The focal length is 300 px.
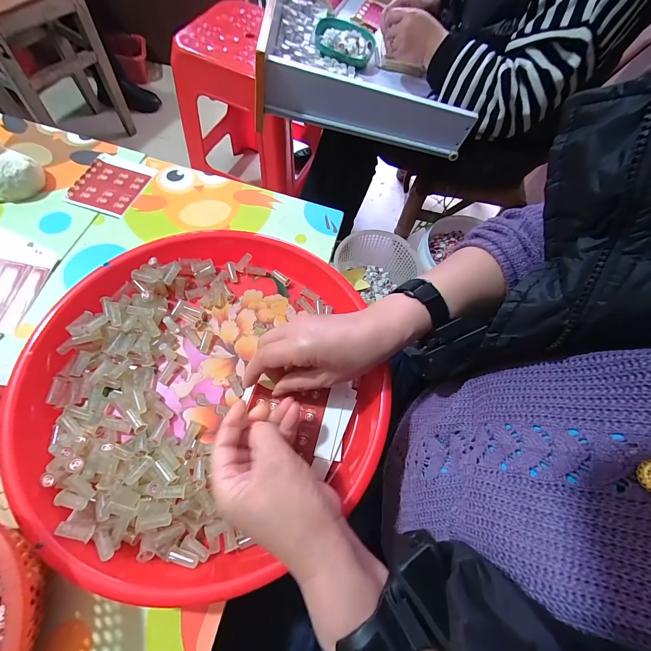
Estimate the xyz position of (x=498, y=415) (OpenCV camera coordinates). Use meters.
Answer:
(0.126, 0.066, 0.220)

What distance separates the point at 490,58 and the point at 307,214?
1.424 ft

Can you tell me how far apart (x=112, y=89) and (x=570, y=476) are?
1.620m

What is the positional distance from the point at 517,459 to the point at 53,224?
539 millimetres

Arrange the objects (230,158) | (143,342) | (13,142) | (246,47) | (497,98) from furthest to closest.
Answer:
(230,158), (246,47), (497,98), (13,142), (143,342)

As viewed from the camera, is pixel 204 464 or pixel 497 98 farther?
pixel 497 98

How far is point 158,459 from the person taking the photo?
263mm

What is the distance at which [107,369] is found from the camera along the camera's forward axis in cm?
28.8

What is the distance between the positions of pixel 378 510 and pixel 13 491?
1.205 feet

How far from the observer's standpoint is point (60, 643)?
223 mm

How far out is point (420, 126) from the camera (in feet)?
1.858

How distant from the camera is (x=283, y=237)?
407 millimetres

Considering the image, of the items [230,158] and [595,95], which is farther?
[230,158]

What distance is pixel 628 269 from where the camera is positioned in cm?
16.0

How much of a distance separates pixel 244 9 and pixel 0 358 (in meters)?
1.002

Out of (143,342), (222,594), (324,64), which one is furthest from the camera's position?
(324,64)

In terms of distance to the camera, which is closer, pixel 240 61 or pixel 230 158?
pixel 240 61

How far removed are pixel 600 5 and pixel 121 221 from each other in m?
0.731

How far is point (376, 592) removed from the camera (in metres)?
0.186

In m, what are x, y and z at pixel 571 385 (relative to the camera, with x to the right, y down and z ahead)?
(0.157, 0.038, 0.192)

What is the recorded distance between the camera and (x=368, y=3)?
0.735m

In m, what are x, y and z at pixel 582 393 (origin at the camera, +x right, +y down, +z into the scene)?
(0.159, 0.042, 0.185)

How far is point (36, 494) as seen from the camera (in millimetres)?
235
